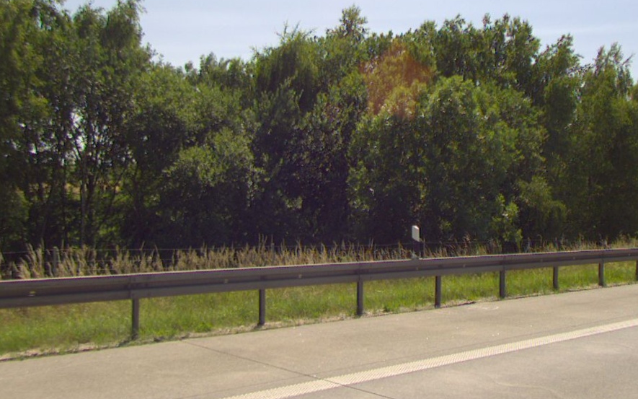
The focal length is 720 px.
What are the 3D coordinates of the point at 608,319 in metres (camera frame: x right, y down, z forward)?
(4.27, 1.70, 10.53)

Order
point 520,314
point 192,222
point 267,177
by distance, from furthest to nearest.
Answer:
point 267,177
point 192,222
point 520,314

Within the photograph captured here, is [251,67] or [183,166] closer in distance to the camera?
[183,166]

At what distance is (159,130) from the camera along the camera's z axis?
28.1 metres

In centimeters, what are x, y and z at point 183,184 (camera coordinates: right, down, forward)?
(-454, -48, 2397)

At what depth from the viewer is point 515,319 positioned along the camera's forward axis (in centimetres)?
1047

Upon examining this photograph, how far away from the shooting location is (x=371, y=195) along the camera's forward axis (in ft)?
74.6

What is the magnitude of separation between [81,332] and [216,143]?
16564mm

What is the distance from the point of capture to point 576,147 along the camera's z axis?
1610 inches

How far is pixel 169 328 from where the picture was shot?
9734 millimetres

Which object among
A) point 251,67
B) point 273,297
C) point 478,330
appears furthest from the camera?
point 251,67

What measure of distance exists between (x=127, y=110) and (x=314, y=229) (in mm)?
9999

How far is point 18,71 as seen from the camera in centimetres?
2245

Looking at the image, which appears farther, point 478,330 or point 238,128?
point 238,128

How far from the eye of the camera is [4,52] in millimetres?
21973

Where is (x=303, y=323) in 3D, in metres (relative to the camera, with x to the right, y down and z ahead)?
(-0.21, 1.69, 10.12)

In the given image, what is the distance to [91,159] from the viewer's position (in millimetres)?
35237

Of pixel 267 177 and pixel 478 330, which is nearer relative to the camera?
pixel 478 330

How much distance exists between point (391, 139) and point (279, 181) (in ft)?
24.0

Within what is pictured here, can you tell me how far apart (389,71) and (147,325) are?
878 inches

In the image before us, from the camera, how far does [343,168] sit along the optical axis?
94.4 ft

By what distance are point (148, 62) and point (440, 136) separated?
1427 cm

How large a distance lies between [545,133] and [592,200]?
14.5m
